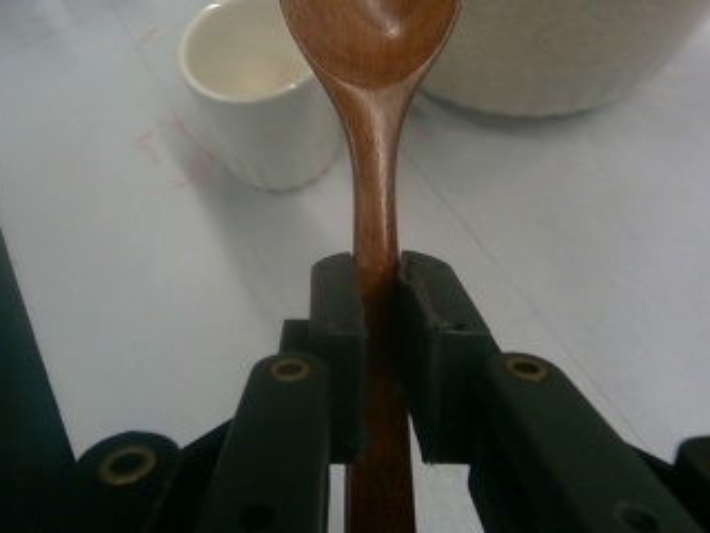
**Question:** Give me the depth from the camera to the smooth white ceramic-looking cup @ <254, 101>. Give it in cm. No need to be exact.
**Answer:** Approximately 18 cm.

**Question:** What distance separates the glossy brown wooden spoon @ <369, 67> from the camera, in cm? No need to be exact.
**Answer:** It's about 10 cm away.

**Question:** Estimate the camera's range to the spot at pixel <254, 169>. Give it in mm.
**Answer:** Its depth is about 225 mm.

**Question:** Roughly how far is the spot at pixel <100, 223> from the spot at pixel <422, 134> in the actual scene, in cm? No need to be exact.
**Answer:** About 17 cm, straight-line.

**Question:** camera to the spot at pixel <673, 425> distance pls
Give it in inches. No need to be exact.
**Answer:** Depth: 8 in.

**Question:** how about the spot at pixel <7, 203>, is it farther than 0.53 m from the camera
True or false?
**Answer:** False

